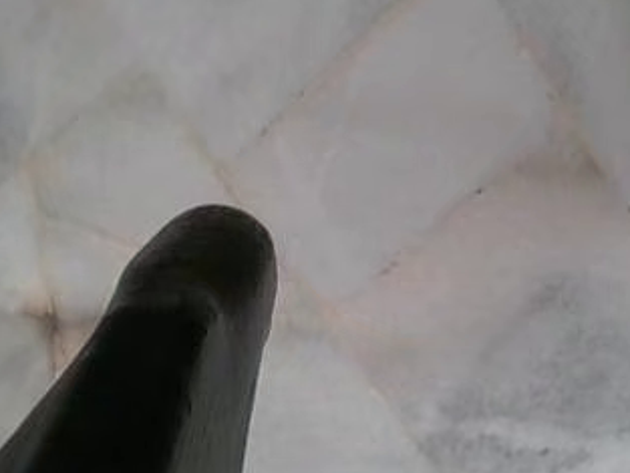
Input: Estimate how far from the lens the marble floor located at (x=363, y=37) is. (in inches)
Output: 24.0
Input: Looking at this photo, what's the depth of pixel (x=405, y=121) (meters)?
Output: 0.615
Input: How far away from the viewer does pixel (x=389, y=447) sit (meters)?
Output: 0.676
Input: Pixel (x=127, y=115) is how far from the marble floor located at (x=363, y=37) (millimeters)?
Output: 208
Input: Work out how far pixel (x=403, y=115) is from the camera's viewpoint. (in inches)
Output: 24.2
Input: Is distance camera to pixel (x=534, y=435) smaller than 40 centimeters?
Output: No.
